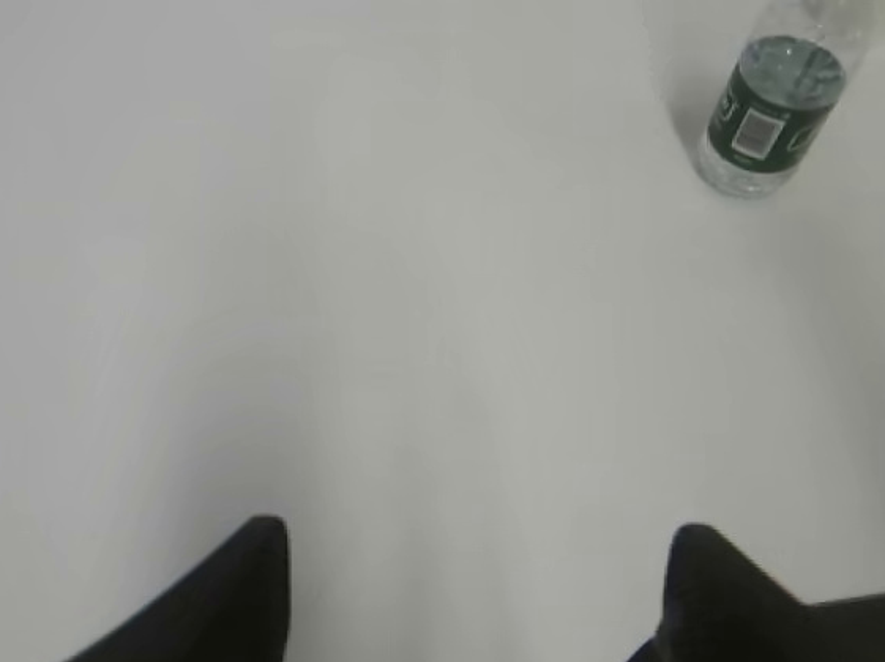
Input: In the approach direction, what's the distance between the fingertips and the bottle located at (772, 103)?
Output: Estimated 33.7 cm.
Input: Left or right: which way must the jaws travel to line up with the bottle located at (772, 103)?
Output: Hmm, right.
